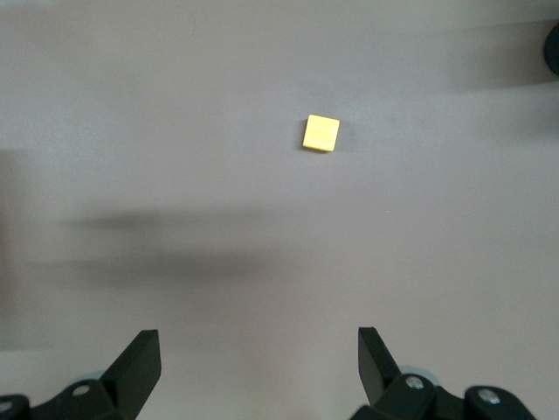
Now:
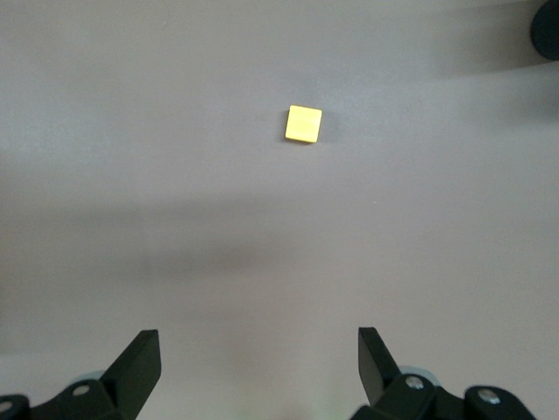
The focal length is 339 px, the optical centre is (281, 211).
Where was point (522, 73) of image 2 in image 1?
[535, 90]
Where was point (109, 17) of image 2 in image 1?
[138, 26]
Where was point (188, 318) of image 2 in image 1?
[200, 320]
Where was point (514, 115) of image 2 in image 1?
[526, 130]
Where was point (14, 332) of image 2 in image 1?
[30, 327]
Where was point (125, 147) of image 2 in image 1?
[146, 150]
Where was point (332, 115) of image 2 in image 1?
[348, 126]
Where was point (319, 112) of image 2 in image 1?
[336, 122]
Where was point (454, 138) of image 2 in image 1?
[467, 151]
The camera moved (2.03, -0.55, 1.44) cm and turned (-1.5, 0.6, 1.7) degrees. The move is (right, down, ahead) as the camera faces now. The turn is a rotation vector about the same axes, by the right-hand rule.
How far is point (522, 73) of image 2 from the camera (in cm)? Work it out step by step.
Match in image 1: (535, 90)
Lens distortion: small
Corrected for the turn = (535, 90) rotated by (1.5, -0.6, -1.7) degrees = (528, 73)
Shift in x = 528 - 522 = 6 px, too small to triangulate
Estimated depth ≈ 54.0 cm
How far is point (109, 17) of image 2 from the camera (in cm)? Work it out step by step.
Match in image 1: (138, 26)
Lens distortion: small
Corrected for the turn = (138, 26) rotated by (1.5, -0.6, -1.7) degrees = (126, 18)
Shift in x = 126 - 109 = 17 px
Pixels from centre = 126 - 281 = -155 px
Depth = (focal length × move right - pixels from centre × move ahead) / shift = (339 × 2.03 - (-155) × 1.44) / 17 = (688.17 - (-223.2)) / 17 = 911.37 / 17 = 53.6 cm
